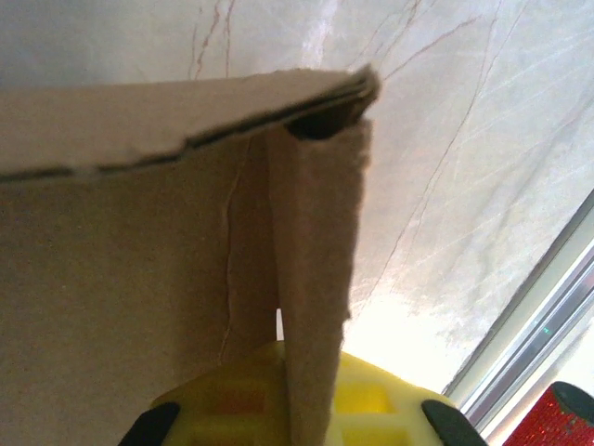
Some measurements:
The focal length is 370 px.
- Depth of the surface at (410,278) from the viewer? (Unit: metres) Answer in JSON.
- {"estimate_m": 0.129}
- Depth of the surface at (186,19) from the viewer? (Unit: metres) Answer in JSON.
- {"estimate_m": 0.061}
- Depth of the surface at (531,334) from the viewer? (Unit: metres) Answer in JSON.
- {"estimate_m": 0.202}
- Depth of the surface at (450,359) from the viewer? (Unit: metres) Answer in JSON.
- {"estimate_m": 0.182}
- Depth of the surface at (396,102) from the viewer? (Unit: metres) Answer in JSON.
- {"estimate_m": 0.087}
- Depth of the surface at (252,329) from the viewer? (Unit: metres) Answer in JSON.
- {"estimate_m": 0.102}
